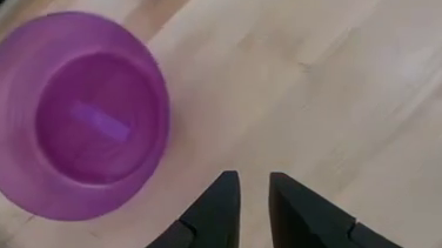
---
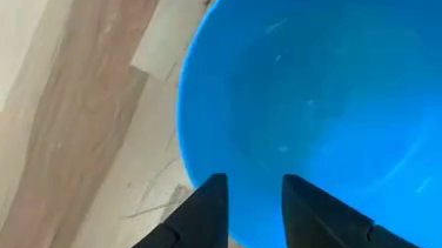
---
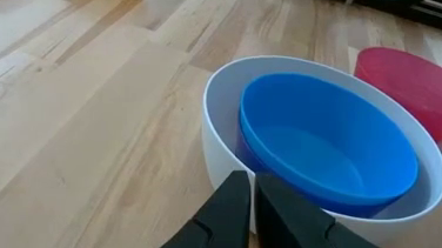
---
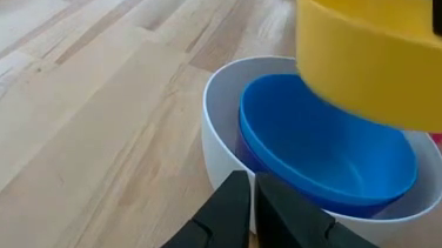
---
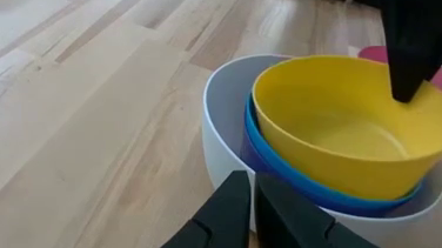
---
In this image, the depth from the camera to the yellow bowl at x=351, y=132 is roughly 0.280m.
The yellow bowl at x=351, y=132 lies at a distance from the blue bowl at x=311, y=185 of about 0.100m.
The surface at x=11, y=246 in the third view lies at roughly 0.199m from the camera.
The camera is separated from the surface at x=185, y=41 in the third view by 0.419m.
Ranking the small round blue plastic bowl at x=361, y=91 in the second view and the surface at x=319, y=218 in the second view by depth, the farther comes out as the small round blue plastic bowl at x=361, y=91 in the second view.
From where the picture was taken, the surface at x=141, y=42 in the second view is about 0.173m away.
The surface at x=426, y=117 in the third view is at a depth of 0.352m.
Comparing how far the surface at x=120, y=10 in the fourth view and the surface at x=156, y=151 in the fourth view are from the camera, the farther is the surface at x=120, y=10 in the fourth view.
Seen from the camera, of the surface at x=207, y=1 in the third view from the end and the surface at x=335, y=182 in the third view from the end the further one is the surface at x=207, y=1 in the third view from the end.
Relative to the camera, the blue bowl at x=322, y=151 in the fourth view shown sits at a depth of 0.297m.
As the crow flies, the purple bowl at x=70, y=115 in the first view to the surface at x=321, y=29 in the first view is 0.187m.
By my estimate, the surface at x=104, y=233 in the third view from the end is 0.218m from the camera.
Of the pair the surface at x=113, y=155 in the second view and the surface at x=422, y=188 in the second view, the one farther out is the surface at x=113, y=155 in the second view.
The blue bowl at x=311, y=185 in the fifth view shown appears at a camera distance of 0.197m.
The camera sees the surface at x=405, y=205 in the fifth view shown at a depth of 0.224m.
